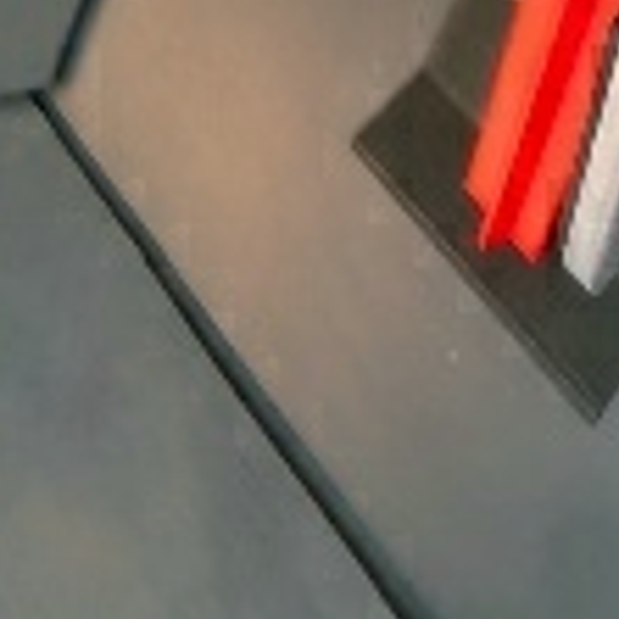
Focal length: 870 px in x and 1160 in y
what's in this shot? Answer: A close-up of smooth grey surfaces split by a dark seam, with a dark flat piece carrying a ridged red-orange part and a pale grey part at the upper right.
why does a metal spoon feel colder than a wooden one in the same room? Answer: Metal conducts heat away from your hand faster than wood does.
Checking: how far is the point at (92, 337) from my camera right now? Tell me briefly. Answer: I'd estimate 43.0 centimeters.
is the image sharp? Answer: No, it's soft and blurry with a low-resolution look.
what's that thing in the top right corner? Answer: It's a dark flat plate-like piece with a ridged, bright-coloured part and a paler strip on it, possibly part of the gripper.
